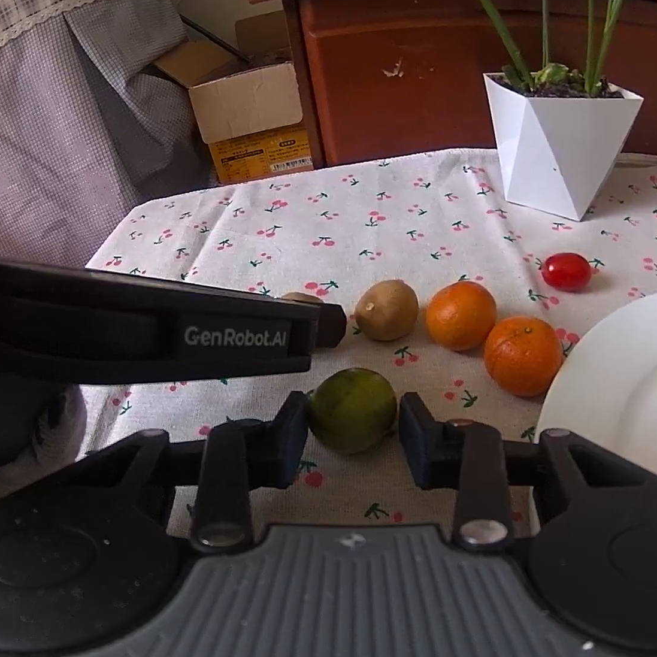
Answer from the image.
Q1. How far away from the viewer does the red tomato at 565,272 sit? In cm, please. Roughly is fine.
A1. 21 centimeters

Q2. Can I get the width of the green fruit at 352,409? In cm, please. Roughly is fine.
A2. 3 centimeters

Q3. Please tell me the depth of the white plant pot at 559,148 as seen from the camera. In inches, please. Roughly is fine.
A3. 9 inches

